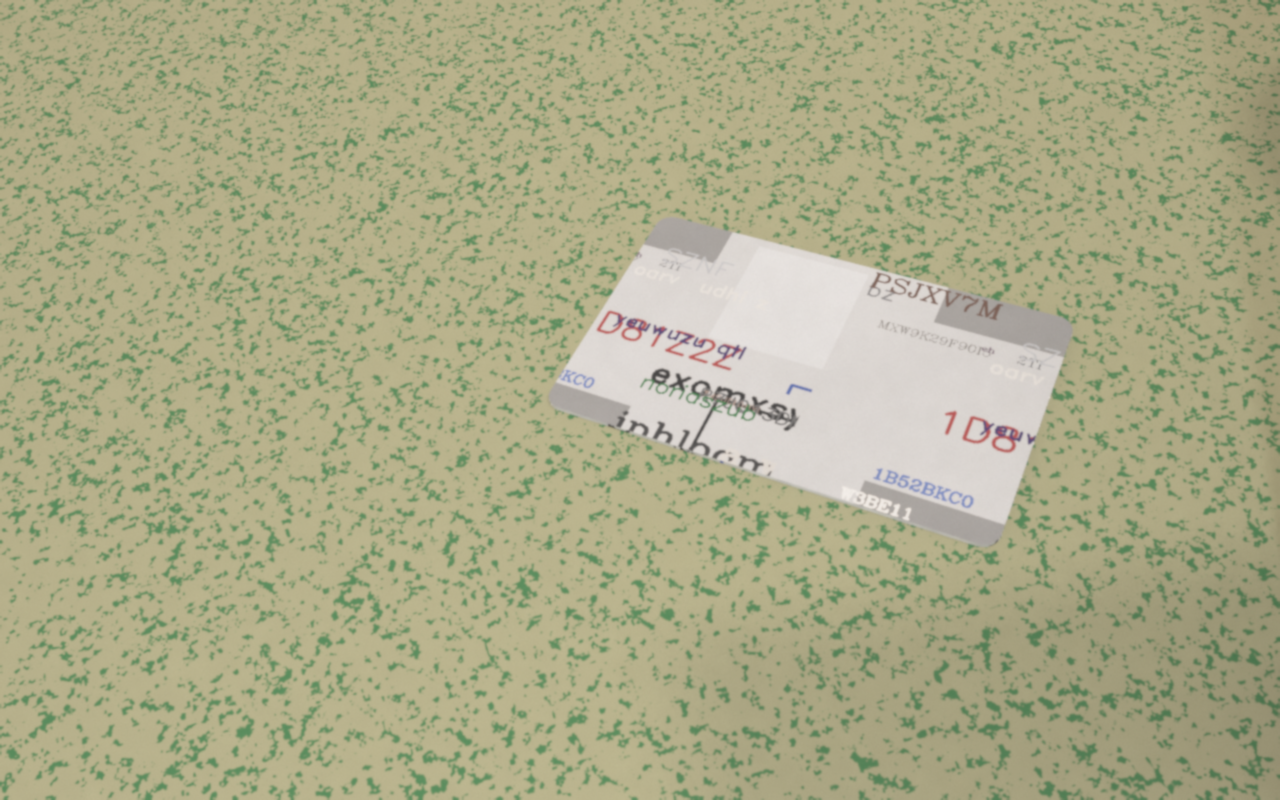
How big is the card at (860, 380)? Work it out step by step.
Real span ≈ 8.6 cm
Edge pixels: (609, 298), (1035, 437)
Span in pixels = sqrt((1035 - 609)^2 + (437 - 298)^2) = 448 px
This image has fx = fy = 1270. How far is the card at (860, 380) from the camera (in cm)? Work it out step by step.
Distance = focal length * real span / span in pixels = 1270 * 8.6 / 448 = 24.4 cm
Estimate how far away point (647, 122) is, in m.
0.288
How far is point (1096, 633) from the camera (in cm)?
20.0
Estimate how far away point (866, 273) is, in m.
0.252
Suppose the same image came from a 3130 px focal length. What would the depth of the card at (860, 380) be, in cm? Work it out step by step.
Distance = focal length * real span / span in pixels = 3130 * 8.6 / 448 = 60.1 cm
